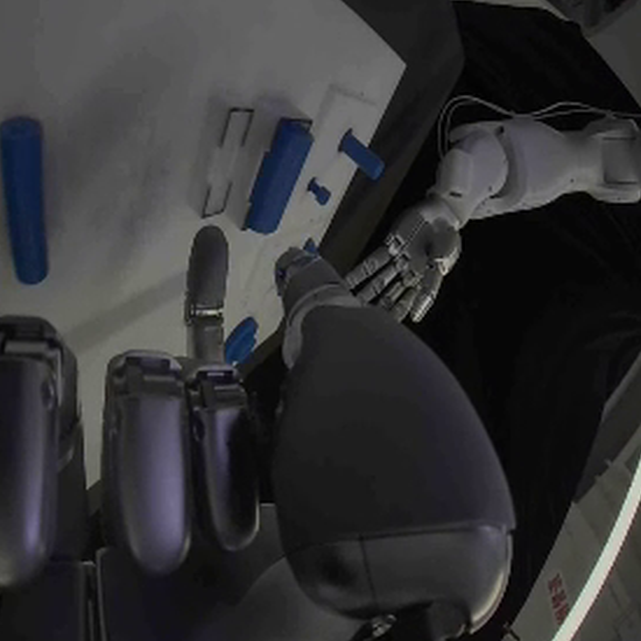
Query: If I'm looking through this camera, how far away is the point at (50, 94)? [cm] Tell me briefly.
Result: Measured from the camera, the point at (50, 94) is 6.7 cm away.
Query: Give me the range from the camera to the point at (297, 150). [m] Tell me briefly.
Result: The point at (297, 150) lies at roughly 0.171 m from the camera.
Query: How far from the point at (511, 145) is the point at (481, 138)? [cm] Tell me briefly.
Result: The Euclidean distance from the point at (481, 138) to the point at (511, 145) measures 5.4 cm.
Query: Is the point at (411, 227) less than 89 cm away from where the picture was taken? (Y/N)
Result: Y
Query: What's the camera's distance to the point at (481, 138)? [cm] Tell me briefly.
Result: From the viewpoint of this photo, the point at (481, 138) is 40.6 cm away.
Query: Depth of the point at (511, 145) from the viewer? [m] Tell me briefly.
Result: The camera is separated from the point at (511, 145) by 0.408 m.
